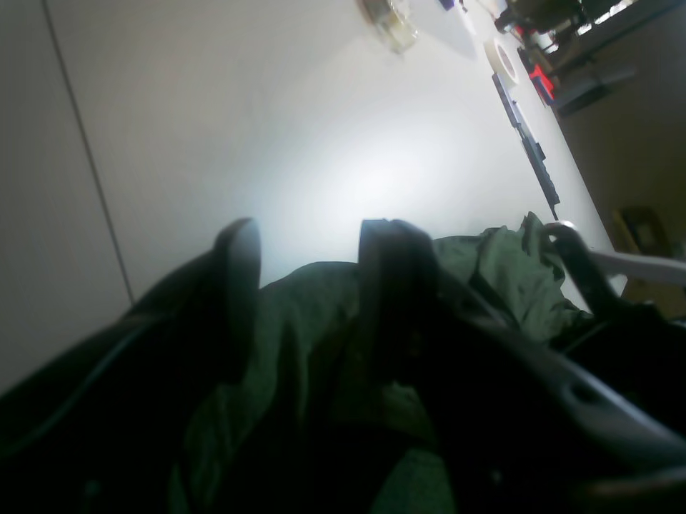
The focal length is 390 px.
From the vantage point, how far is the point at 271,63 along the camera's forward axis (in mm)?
301

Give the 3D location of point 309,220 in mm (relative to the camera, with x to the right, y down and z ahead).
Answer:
(-24, -26, 274)

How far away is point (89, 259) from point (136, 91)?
4.02 inches

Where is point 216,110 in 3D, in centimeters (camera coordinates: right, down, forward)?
(-8.2, -9.4, 24.6)

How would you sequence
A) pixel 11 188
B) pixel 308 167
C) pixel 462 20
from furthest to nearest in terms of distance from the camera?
pixel 462 20
pixel 308 167
pixel 11 188

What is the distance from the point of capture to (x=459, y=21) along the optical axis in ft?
2.504

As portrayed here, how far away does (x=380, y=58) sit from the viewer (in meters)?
0.448

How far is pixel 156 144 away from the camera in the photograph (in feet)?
0.681

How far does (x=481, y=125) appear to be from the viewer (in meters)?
0.637

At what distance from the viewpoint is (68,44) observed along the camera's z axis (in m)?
0.189

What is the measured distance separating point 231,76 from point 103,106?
98mm

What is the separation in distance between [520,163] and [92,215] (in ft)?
2.380

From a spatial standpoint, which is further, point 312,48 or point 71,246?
point 312,48

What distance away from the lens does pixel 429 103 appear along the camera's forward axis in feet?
1.658

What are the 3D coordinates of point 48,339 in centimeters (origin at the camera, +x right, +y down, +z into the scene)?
(-11.7, 3.3, 14.6)

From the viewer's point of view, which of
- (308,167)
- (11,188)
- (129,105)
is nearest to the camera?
(11,188)

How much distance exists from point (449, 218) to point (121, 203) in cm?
33.7

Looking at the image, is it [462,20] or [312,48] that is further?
[462,20]

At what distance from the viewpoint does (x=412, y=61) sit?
1.688ft

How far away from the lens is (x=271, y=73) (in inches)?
11.75

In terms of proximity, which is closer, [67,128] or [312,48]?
[67,128]

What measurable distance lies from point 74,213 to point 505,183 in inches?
23.15
